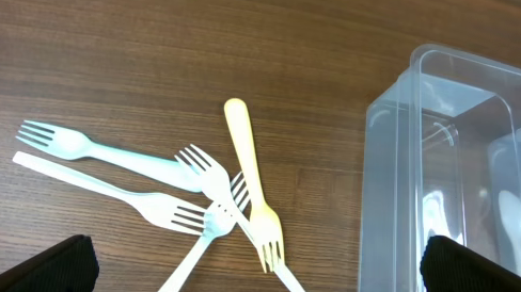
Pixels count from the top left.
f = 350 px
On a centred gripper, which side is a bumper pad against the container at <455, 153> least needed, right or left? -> left
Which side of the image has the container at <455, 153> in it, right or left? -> right
